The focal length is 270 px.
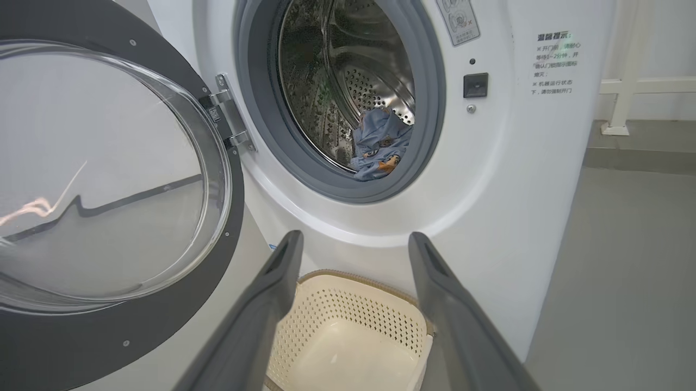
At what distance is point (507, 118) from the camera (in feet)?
0.778

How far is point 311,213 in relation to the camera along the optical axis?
19.80 inches

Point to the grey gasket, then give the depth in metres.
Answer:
(326, 185), 0.447 metres

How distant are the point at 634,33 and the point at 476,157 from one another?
2.753 ft

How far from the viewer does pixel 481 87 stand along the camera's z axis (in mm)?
242

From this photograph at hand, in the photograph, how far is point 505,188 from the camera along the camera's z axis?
0.870 feet

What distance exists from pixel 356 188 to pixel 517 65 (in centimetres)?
26.1

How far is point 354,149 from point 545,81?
1.159 ft

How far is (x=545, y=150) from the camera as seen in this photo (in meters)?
0.228

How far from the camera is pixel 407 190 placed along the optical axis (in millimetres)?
359

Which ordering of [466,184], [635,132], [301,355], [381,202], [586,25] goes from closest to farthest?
[586,25], [466,184], [381,202], [301,355], [635,132]

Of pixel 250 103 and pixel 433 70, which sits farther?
pixel 250 103

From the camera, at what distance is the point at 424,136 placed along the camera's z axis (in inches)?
11.79

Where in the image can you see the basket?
(353, 304)

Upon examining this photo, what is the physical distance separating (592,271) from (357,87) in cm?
63.1

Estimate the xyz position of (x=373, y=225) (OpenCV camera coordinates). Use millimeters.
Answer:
(38, 47, 432)

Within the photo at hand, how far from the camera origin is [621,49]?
0.690 m

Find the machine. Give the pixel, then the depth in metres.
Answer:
(500, 195), 0.273 metres

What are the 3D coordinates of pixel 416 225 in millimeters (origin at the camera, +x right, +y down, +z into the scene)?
(94, 42, 378)

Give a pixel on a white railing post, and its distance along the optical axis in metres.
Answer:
(620, 109), 0.755 metres

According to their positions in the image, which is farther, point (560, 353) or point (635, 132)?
point (635, 132)
